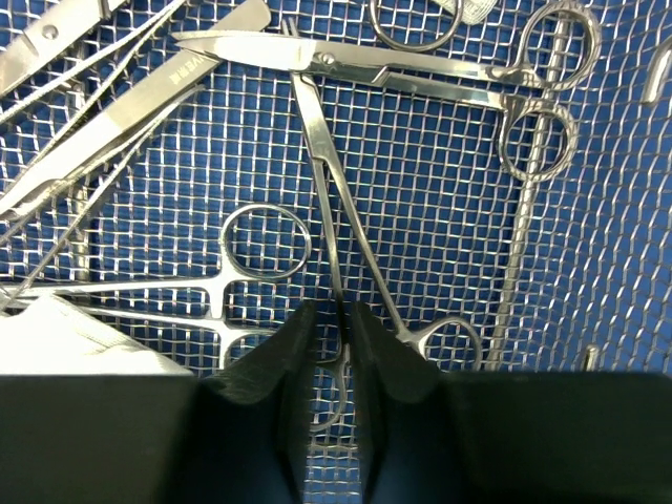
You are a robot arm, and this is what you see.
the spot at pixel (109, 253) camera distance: 5 inches
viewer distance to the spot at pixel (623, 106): 5 inches
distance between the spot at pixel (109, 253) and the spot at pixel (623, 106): 7 inches
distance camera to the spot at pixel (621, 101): 5 inches
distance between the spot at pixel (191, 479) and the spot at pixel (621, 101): 6 inches
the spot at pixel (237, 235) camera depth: 6 inches
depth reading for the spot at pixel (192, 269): 6 inches
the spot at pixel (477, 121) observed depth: 6 inches
